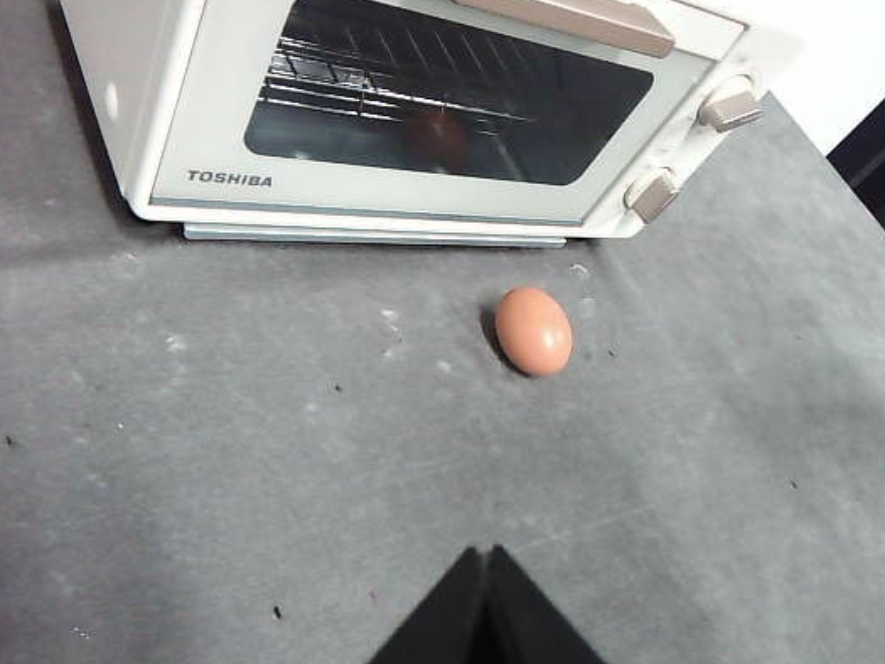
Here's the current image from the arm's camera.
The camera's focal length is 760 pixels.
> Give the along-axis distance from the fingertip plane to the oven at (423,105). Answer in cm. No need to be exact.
around 30 centimeters
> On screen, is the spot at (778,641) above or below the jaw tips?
below
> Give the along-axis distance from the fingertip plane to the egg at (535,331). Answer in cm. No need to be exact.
around 34 centimeters
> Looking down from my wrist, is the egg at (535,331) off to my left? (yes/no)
no
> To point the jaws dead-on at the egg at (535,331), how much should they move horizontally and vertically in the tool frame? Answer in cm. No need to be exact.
right: 3 centimeters, down: 6 centimeters
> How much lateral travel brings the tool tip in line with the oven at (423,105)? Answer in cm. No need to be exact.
left: 3 centimeters
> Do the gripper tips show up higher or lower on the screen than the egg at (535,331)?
lower
